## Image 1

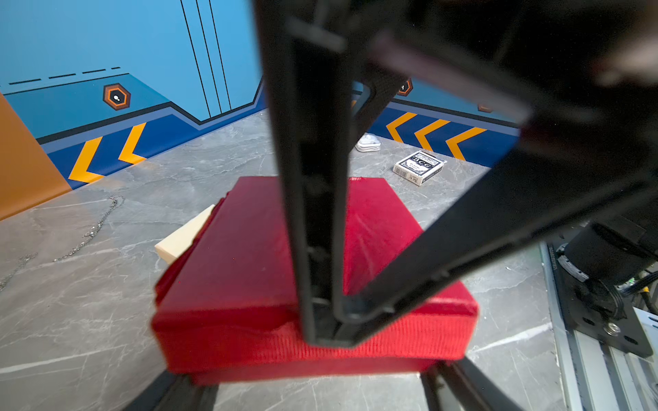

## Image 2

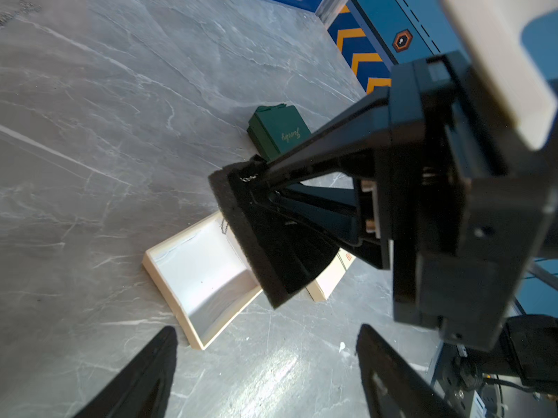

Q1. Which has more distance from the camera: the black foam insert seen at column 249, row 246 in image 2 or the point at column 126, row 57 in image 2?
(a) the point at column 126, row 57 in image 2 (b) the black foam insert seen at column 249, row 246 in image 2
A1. a

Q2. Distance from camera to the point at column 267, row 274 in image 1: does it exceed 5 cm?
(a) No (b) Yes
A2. b

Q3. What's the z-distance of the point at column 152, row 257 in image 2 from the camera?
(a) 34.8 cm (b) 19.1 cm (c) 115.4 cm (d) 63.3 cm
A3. b

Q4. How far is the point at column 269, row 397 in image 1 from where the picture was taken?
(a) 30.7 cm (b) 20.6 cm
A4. b

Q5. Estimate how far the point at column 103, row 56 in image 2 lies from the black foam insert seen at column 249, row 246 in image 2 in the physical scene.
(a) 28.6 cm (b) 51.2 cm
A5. a

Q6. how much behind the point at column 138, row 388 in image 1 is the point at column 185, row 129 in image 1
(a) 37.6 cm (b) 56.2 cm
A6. a

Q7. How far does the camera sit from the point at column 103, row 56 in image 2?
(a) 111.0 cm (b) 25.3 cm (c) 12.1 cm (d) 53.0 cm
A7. b

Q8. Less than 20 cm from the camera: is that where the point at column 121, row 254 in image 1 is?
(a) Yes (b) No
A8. b

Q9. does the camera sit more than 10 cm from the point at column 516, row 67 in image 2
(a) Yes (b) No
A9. b

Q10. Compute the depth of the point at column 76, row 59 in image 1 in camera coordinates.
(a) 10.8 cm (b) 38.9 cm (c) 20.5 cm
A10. b

